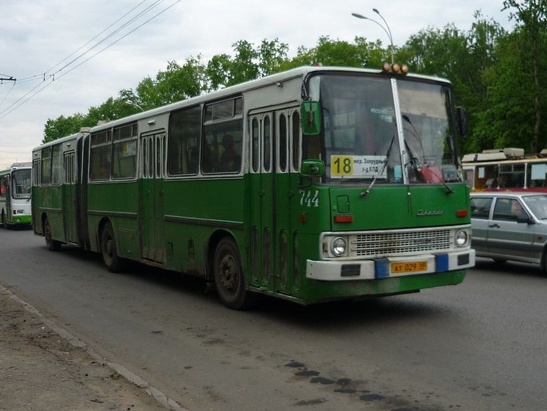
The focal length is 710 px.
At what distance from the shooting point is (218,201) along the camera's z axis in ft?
32.3

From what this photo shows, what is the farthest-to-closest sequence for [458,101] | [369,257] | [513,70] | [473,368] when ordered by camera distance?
[458,101] > [513,70] > [369,257] > [473,368]

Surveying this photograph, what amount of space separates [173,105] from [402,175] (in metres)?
4.64

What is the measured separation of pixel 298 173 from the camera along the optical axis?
8.05 meters

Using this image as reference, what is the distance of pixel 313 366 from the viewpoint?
261 inches

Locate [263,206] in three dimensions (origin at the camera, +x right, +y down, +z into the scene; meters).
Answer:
(-0.13, 0.01, 8.79)

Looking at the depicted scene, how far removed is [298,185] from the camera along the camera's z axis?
8.03 meters

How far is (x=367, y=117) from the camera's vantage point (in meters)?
8.12

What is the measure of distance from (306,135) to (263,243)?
5.17 ft

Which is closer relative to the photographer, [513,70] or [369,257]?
[369,257]

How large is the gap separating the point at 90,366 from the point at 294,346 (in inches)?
83.1

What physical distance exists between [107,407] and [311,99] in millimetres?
4122

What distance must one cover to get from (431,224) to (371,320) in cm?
139

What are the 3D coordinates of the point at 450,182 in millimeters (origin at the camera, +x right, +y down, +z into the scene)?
(2181, -282, 8681)

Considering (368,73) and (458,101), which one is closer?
(368,73)

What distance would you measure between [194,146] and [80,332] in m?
3.40

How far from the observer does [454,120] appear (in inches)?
355

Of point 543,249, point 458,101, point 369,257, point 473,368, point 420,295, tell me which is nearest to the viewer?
point 473,368

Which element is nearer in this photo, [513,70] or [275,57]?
[513,70]

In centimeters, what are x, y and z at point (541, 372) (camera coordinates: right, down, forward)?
(233, 145, 609)

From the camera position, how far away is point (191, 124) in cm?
1079

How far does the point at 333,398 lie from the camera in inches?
220

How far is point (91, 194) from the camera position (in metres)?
15.5
